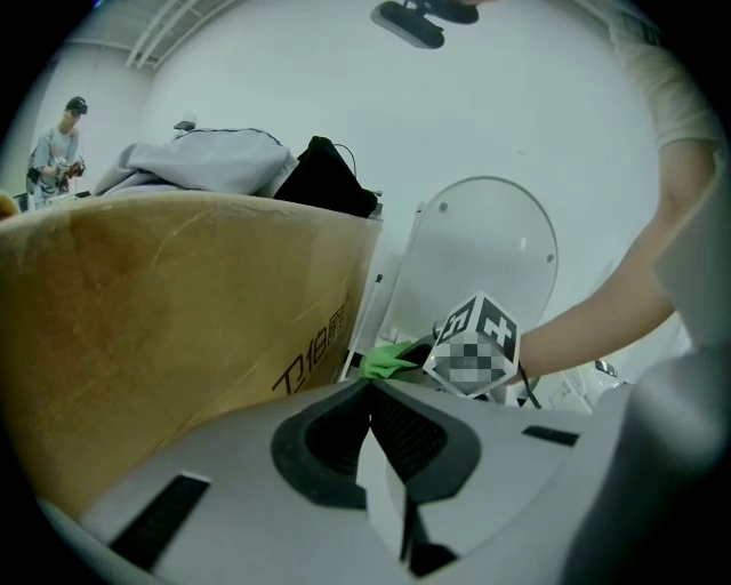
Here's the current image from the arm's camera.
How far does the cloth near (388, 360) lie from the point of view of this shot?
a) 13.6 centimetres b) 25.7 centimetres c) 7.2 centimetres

b

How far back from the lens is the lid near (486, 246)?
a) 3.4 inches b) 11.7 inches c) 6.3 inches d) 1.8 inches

b

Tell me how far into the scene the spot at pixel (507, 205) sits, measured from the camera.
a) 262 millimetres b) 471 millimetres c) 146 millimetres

a

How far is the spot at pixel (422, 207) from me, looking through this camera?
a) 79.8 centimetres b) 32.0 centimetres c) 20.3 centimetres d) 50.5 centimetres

b

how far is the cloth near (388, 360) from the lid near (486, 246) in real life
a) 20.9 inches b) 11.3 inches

b

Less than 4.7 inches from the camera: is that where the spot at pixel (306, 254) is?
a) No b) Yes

a

